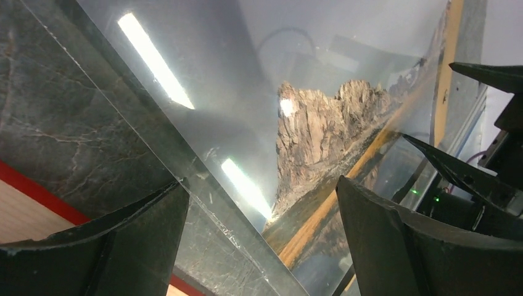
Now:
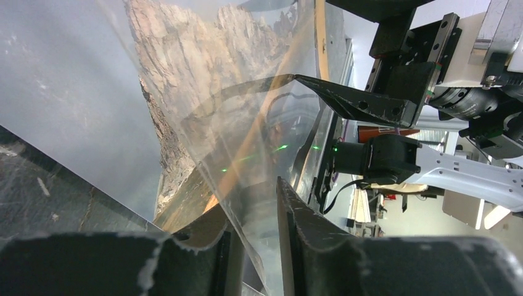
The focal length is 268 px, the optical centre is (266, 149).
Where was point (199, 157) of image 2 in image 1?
[302, 193]
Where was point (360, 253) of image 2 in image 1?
on the gripper
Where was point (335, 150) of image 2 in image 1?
[436, 200]
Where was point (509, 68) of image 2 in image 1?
out of view
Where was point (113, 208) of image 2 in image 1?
[240, 218]
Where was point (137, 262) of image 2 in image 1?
on the gripper
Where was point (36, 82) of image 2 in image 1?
[224, 144]
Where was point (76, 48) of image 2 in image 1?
[246, 124]
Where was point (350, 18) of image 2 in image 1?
[491, 59]
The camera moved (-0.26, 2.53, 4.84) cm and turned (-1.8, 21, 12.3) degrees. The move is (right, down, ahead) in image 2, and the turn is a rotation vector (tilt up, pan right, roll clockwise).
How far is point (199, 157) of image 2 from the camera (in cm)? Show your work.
Same point in image 1: (302, 193)
Lens distortion: small
With the camera's turn undone = (302, 193) rotated by (1.8, -21, -12.3) degrees = (211, 187)
Parallax in y = 187 - 157 = 30 px
Pixels from centre = 187 - 149 = 38 px
Depth = (focal length × move down - pixels from centre × move ahead) / parallax = (268 × 2.53 - 38 × 4.84) / 30 = (678.04 - 183.92) / 30 = 494.12 / 30 = 16.5 cm
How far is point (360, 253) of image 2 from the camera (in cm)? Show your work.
Same point in image 1: it moves with the camera, so can't triangulate
Estimated depth ≈ 3.2 cm
